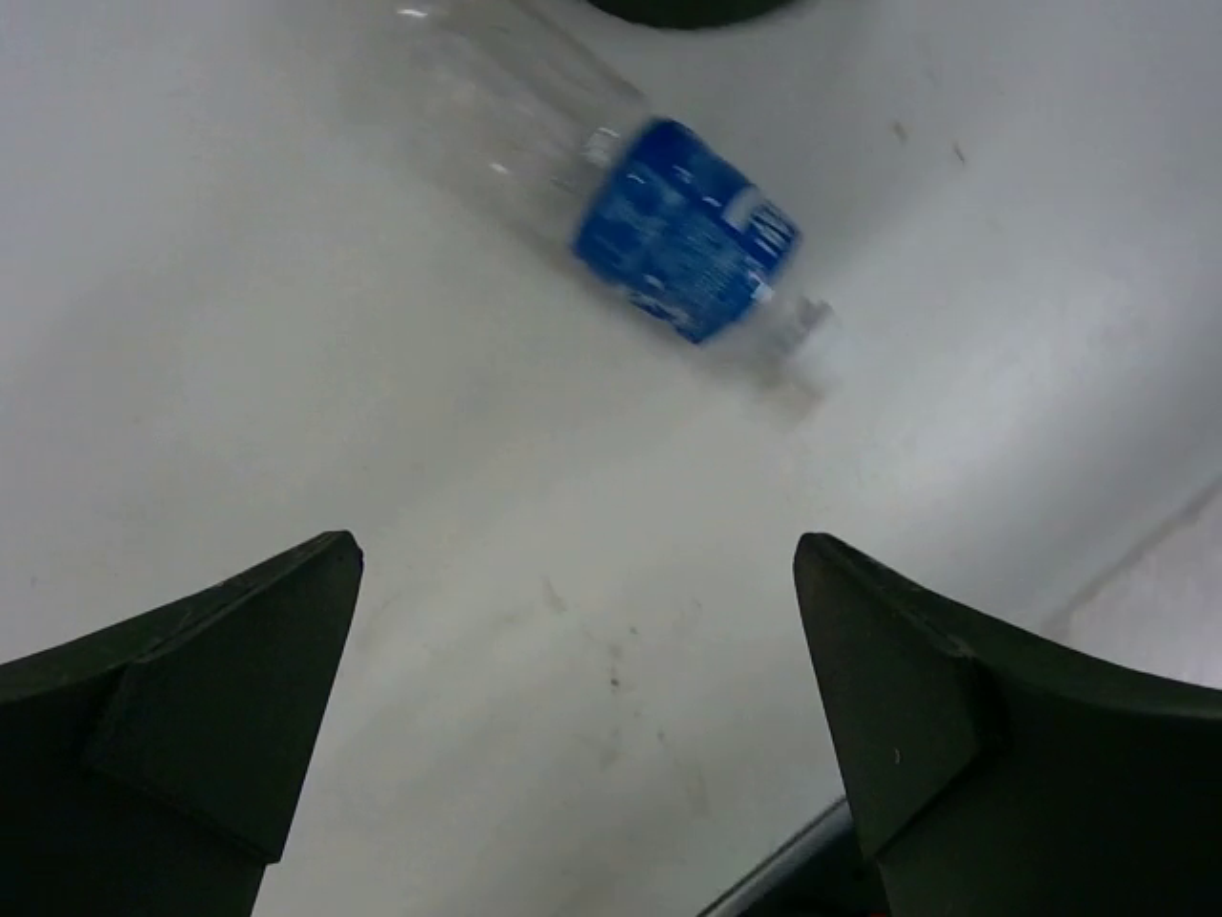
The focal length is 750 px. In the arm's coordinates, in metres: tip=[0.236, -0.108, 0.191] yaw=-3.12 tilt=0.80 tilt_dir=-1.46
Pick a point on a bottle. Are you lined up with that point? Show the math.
Bottle: at (524, 123)
Where the gripper would land if lowered straight down: (639, 466)
Offset right in the image ≈ -0.048 m
Offset up in the image ≈ 0.146 m
Image right, in the arm's axes = (cos(yaw), sin(yaw)) = (cos(-3.12), sin(-3.12)) = (-1.000, -0.022)
Image up, in the arm's axes = (-sin(yaw), cos(yaw)) = (0.022, -1.000)
Move = offset right × image right + offset up × image up = -0.048 × (-1.000, -0.022) + 0.146 × (0.022, -1.000) = (0.051, -0.145) m
New position = tip + move = (0.236, -0.108) + (0.051, -0.145) = (0.287, -0.253) m
Distance to move = √(0.051² + (-0.145)²) = 0.154 m
Lined up (within 0.02 m)? 0.154 ≥ 0.02, so no
